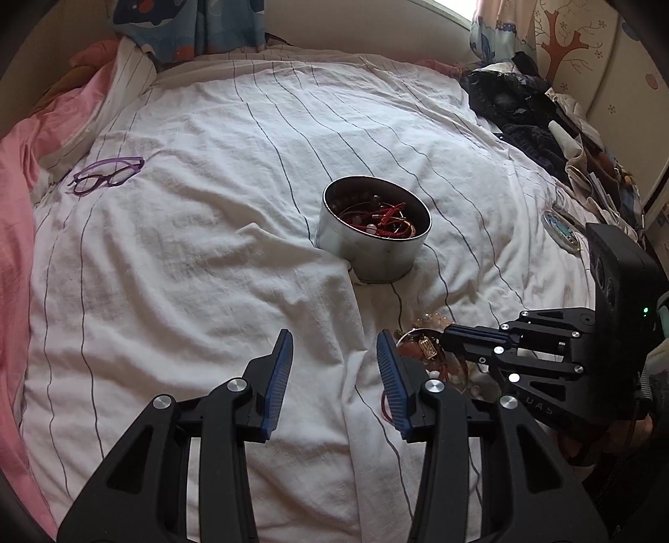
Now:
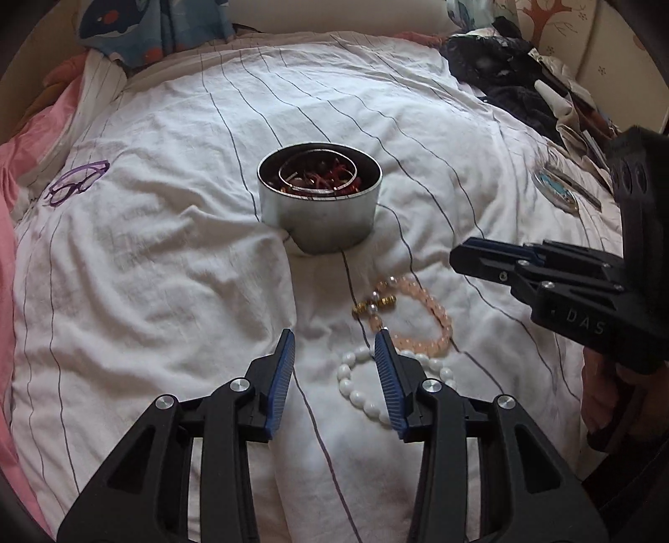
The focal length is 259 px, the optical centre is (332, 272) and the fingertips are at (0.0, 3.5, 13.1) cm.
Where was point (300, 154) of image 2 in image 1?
[357, 188]
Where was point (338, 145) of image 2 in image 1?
[387, 181]
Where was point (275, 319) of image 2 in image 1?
[343, 341]
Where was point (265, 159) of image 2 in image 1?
[326, 189]
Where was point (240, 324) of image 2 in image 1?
[310, 345]
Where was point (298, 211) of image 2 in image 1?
[365, 246]
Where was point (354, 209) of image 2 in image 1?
[408, 247]
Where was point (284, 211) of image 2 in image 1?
[349, 243]
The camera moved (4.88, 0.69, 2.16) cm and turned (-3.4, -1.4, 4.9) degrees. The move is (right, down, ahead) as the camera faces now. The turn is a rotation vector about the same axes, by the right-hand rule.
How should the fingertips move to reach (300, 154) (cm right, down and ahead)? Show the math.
Same point in image 1: (357, 188)
Lens distortion: small
Without the rotation = (357, 188) rotated by (3.4, 1.4, -4.9) degrees = (356, 168)
Disparity in x = 356 - 300 = 56 px
Pixels from centre = 356 - 332 = 24 px
Depth = (focal length * move right - pixels from centre * move ahead) / disparity = (259 * 4.88 - 24 * 2.16) / 56 = (1263.92 - 51.84) / 56 = 1212.08 / 56 = 21.6 cm
Right of the camera ≈ -3.0 cm
Down from the camera ≈ -10.7 cm
From the fingertips = (right, down, depth) - fingertips = (-3.0, -10.7, 21.6) - (0.0, 3.5, 13.1) = (-3.0, -14.2, 8.5) cm
Between the fingers? no
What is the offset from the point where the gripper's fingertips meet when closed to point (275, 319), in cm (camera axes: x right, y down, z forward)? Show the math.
Same point in image 1: (343, 341)
Lens distortion: small
Without the rotation = (343, 341) rotated by (3.4, 1.4, -4.9) degrees = (354, 323)
Disparity in x = 354 - 275 = 79 px
Pixels from centre = 354 - 332 = 22 px
Depth = (focal length * move right - pixels from centre * move ahead) / disparity = (259 * 4.88 - 22 * 2.16) / 79 = (1263.92 - 47.52) / 79 = 1216.4 / 79 = 15.4 cm
Right of the camera ≈ -3.5 cm
Down from the camera ≈ 2.9 cm
From the fingertips = (right, down, depth) - fingertips = (-3.5, 2.9, 15.4) - (0.0, 3.5, 13.1) = (-3.5, -0.6, 2.3) cm
Between the fingers? no
